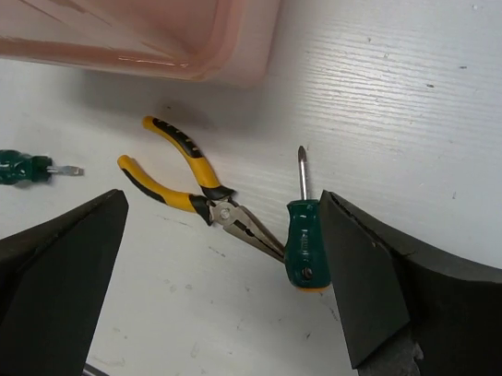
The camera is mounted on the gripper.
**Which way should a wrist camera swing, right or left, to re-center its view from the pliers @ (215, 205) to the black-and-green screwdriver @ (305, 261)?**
right

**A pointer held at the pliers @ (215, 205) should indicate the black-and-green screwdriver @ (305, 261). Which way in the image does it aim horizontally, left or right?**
right

